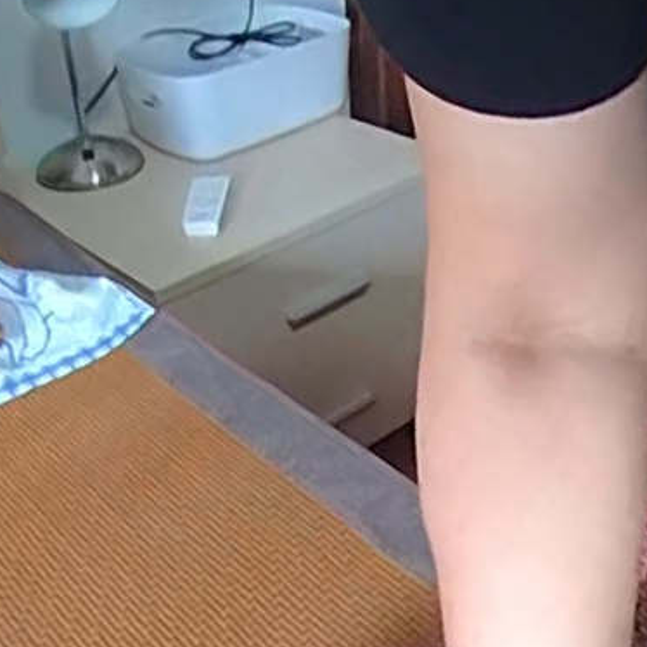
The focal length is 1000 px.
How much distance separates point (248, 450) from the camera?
0.708 meters

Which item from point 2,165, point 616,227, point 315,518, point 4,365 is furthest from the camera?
point 2,165

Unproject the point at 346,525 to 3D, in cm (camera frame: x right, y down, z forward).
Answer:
(1.5, 12.9, 64.1)

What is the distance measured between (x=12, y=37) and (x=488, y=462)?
1033 millimetres

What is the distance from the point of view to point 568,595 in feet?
1.129

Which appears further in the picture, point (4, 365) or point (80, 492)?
point (4, 365)

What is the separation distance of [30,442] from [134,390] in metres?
0.091

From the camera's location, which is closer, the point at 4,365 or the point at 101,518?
the point at 101,518

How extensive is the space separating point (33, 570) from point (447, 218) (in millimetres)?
415

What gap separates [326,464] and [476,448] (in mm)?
341

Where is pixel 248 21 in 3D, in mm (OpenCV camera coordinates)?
(-104, -415, 1392)

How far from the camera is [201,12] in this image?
4.479ft

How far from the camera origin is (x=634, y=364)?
14.32 inches

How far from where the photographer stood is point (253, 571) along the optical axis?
2.032ft

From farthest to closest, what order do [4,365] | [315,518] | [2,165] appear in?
[2,165] → [4,365] → [315,518]

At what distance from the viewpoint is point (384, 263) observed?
1.234m

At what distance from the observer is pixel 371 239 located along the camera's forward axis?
1210 millimetres

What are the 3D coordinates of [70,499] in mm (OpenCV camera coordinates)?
(-177, 123, 690)

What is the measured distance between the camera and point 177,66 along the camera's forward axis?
4.436 ft

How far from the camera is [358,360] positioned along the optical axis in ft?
4.074

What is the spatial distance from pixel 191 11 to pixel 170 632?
983mm

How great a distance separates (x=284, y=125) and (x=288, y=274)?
22.9 cm

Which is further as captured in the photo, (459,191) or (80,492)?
(80,492)
